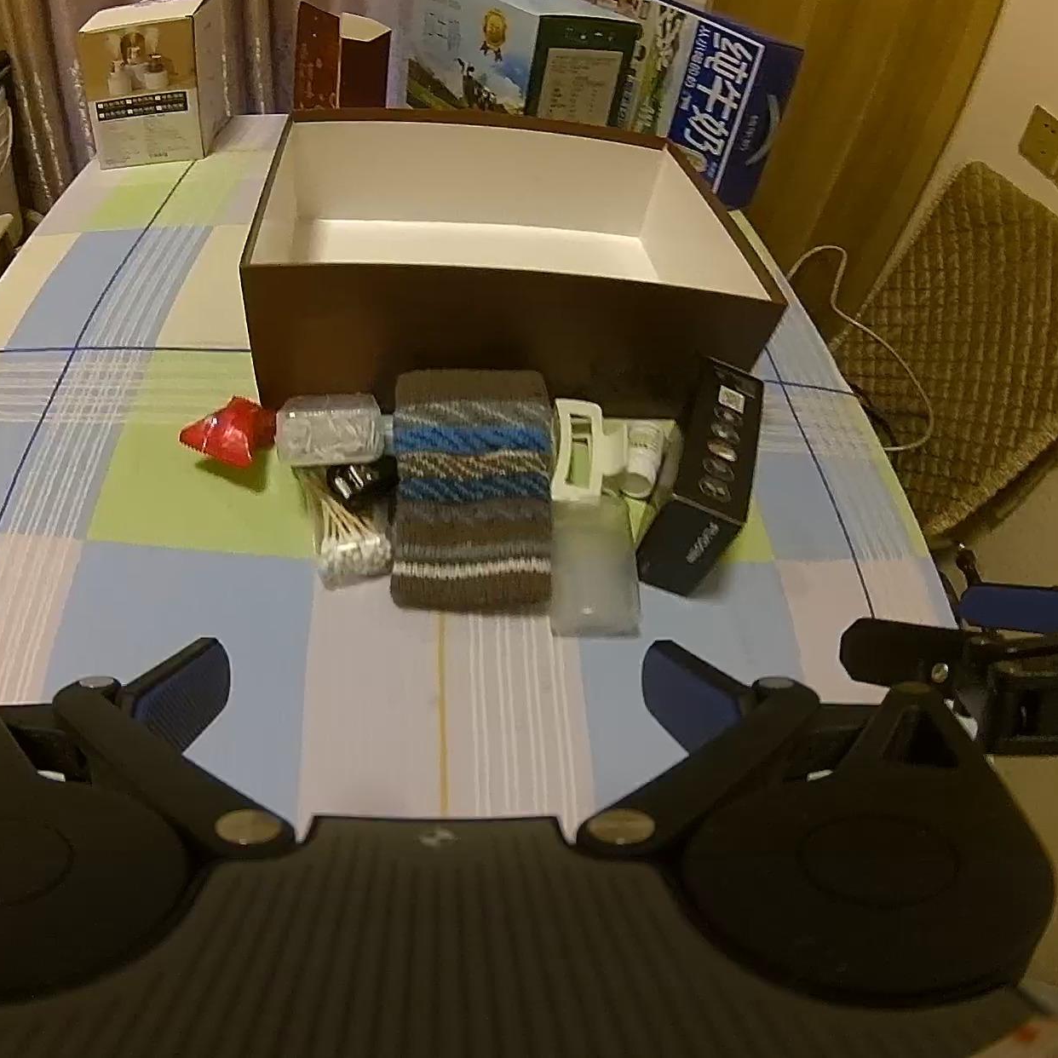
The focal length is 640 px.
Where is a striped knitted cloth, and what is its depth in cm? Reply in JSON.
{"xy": [470, 433], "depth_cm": 36.0}
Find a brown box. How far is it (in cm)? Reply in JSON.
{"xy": [409, 240], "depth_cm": 53.5}
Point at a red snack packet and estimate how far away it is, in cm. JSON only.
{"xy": [238, 428], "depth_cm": 36.4}
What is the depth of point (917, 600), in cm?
36.5
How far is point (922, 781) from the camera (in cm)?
5.5
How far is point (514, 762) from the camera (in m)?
0.294
